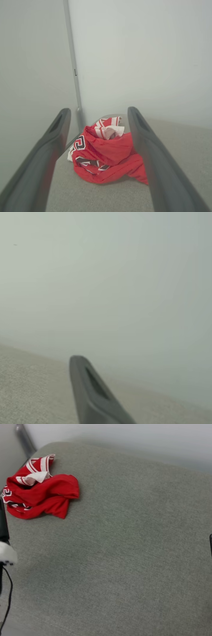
1. Estimate the distance that separates the spot at pixel [196, 279] and the spot at pixel [127, 319].
A: 13.4 cm
B: 4.7 cm
C: 22.6 cm
D: 8.0 cm
A
2. Q: distance between the spot at pixel [40, 349] and the spot at pixel [12, 390]?
A: 318.8 cm
B: 31.9 cm
C: 68.8 cm
D: 148.0 cm
B
3. Tell me the distance from the camera to the spot at pixel [12, 390].
A: 62.1 cm
B: 33.8 cm
B
4. How far would I have to move to get from the spot at pixel [199, 418] to the spot at pixel [76, 317] in a straight line?
A: 31.4 cm
B: 53.5 cm
A
5. Say the depth of the spot at pixel [40, 349].
A: 65.5 cm
B: 38.7 cm
A
6. Tell me how far into the scene the spot at pixel [200, 286] sits, measured from the camera.
A: 52.8 cm
B: 103.6 cm
A
